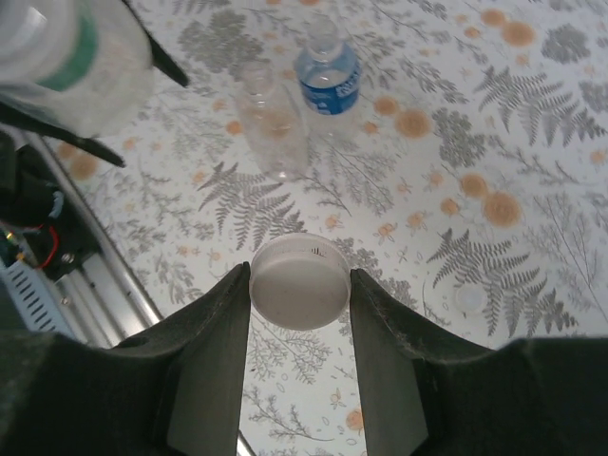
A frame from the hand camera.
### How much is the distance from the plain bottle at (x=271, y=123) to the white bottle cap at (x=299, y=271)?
258 mm

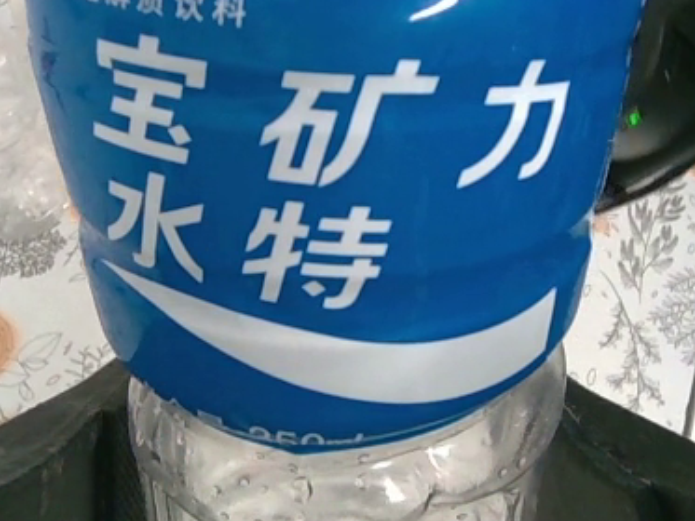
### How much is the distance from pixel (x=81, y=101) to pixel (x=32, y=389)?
360 mm

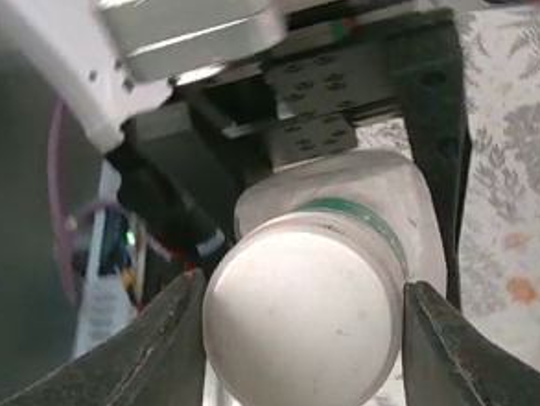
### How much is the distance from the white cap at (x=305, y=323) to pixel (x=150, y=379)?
52 mm

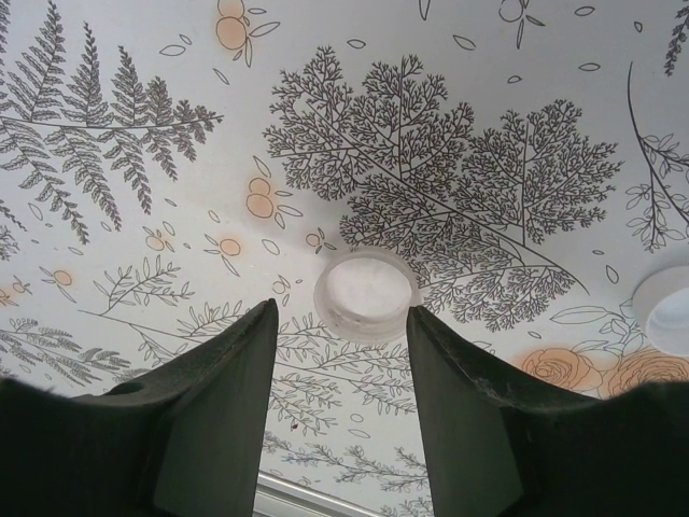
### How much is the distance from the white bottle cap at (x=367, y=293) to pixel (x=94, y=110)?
126 mm

